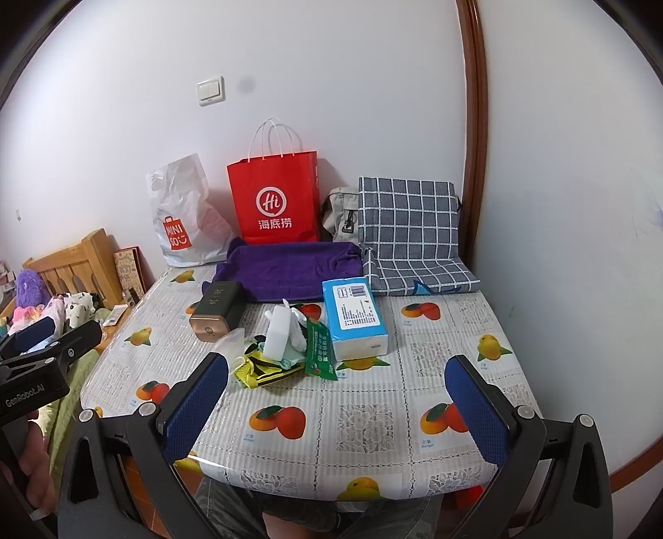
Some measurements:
depth from camera for the spot at (418, 452)
(in mm) Answer in a sentence. From the lens, the spot at (418, 452) is about 272 mm away.
Depth estimate for the spot at (431, 479), please. (in mm) Answer in a sentence. The distance between the camera and the spot at (431, 479) comes out to 238 mm.
Find the distance between the spot at (442, 215) and the camera. (in mm) Answer in a sentence. The spot at (442, 215) appears at a camera distance of 618 mm.
Looking at this photo, what's the depth of the spot at (301, 307), in mm? Answer in a sentence. Seen from the camera, the spot at (301, 307) lies at a depth of 531 mm.
What's the range from the camera to the spot at (374, 416), in mm? Answer in a sentence. The distance between the camera and the spot at (374, 416) comes out to 325 mm.
